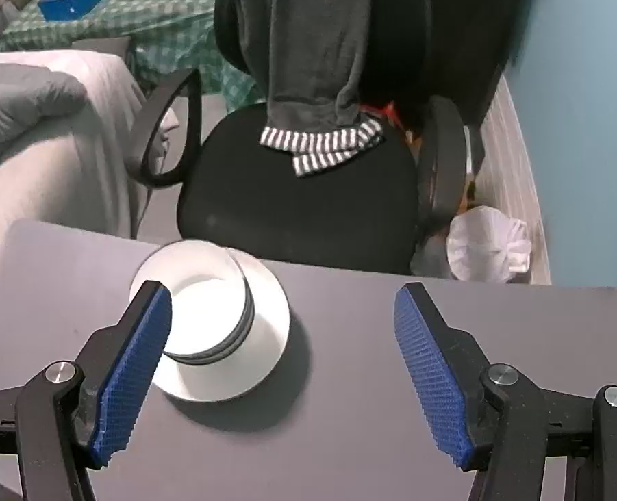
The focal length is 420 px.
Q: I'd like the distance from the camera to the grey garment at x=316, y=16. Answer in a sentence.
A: The grey garment at x=316, y=16 appears at a camera distance of 28.7 inches.
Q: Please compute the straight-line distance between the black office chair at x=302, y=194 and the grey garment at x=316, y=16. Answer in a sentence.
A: The grey garment at x=316, y=16 lies at a distance from the black office chair at x=302, y=194 of about 14.0 inches.
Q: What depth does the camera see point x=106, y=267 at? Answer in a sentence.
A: Point x=106, y=267 sits 20.1 inches from the camera.
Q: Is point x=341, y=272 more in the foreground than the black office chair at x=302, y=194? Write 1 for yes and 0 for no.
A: 1
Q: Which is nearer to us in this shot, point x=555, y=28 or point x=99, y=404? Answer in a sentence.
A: Comparing point x=555, y=28 with point x=99, y=404, the nearer to the camera is point x=99, y=404.
